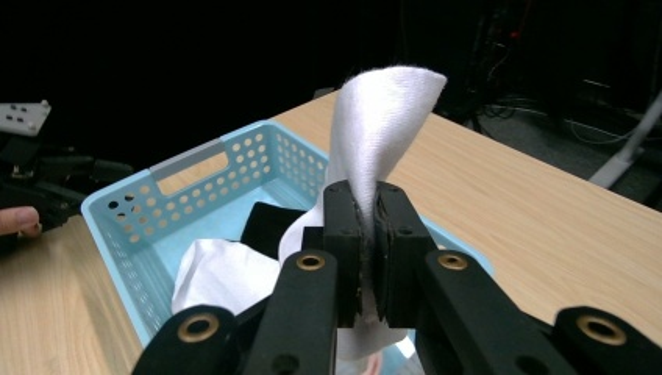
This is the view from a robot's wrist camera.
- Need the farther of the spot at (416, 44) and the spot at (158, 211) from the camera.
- The farther one is the spot at (416, 44).
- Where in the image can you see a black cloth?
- (269, 227)
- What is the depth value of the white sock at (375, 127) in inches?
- About 4.0 inches.
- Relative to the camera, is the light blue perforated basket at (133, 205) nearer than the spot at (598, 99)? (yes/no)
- yes
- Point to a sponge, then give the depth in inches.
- This image doesn't seem to have a sponge in it.
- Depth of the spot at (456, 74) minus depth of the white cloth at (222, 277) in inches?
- Around 45.5 inches, I think.
